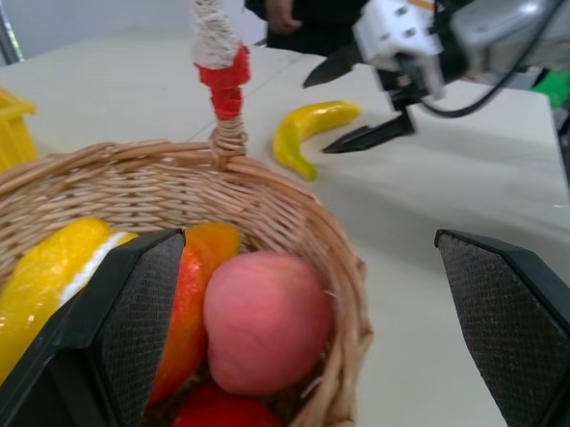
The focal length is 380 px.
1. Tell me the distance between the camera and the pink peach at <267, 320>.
16.9 cm
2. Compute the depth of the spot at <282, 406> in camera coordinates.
17.7 cm
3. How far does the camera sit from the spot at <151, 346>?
7.8 cm
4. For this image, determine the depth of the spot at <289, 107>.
50.8 cm
